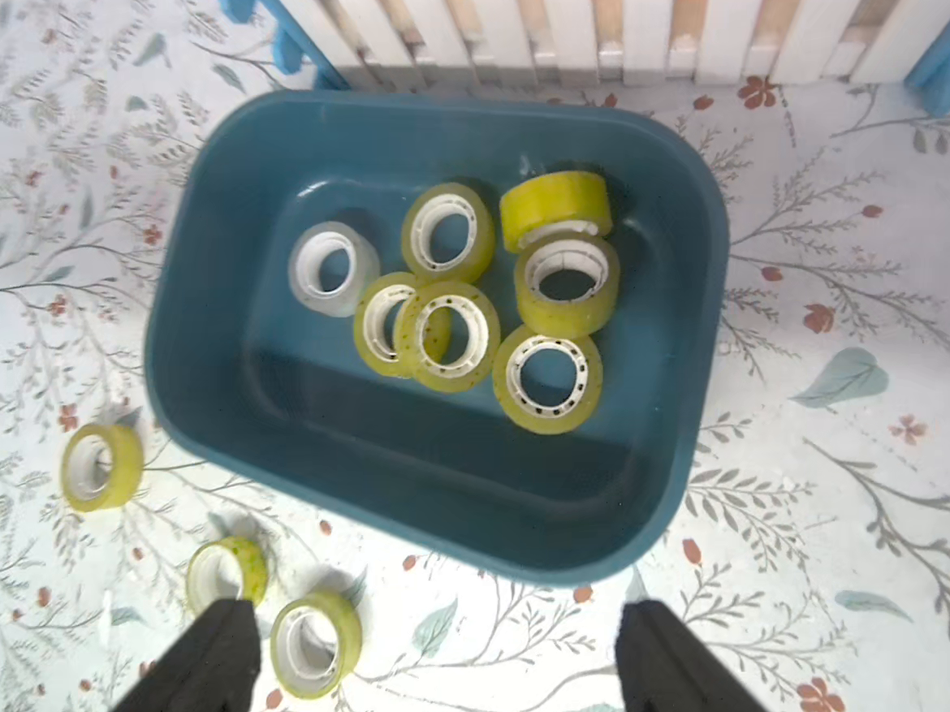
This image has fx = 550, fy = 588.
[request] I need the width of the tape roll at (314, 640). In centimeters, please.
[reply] 4.7 centimeters.
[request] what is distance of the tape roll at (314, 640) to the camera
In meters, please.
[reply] 0.283 meters.
